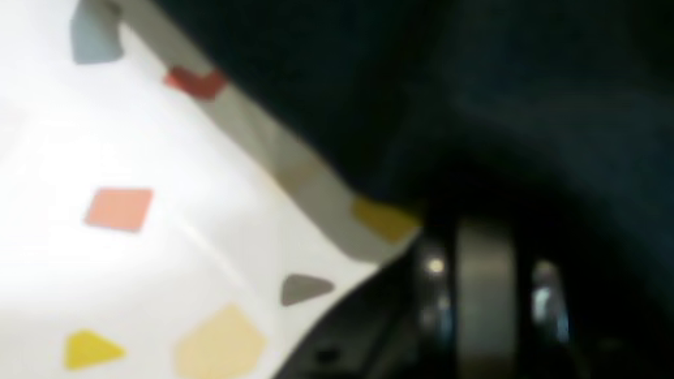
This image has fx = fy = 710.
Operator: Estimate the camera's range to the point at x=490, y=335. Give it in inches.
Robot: 3 inches.
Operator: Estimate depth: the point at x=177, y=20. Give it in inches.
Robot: 5 inches.
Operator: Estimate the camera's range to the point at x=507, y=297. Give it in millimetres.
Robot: 90 millimetres.
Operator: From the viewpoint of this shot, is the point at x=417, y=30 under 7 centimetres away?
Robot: No.
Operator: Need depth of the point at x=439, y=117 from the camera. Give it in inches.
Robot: 4 inches.
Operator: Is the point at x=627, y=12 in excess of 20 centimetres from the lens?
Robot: No.
